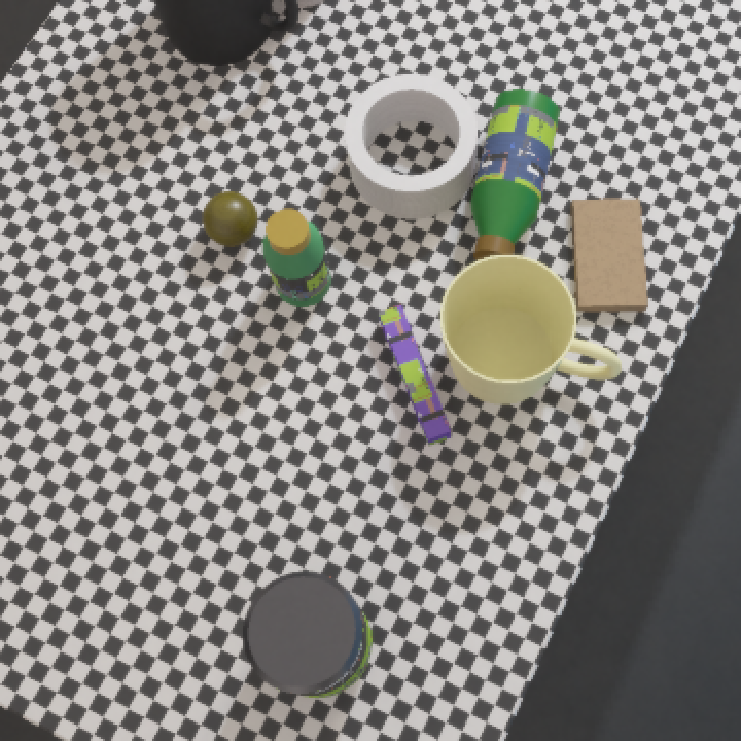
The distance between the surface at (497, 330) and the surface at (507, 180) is 4.5 in.
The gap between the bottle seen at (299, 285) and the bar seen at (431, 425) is 1.9 in.
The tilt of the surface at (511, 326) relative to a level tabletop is 0 deg.
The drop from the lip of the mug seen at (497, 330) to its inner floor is 3.1 in.
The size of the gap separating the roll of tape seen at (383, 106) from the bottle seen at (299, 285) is 2.4 in.
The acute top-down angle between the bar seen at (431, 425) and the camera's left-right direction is 70 deg.
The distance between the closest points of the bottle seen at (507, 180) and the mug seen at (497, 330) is 0.9 in.
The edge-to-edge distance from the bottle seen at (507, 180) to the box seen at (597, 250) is 1.0 in.
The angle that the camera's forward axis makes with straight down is 18 deg.
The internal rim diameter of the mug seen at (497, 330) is 3.6 in.
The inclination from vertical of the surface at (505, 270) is 4 deg.
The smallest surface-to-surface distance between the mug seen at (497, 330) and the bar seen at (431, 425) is 0.7 in.
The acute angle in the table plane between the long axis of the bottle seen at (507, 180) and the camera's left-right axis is 76 deg.
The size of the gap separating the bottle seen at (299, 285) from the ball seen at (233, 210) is 1.1 in.
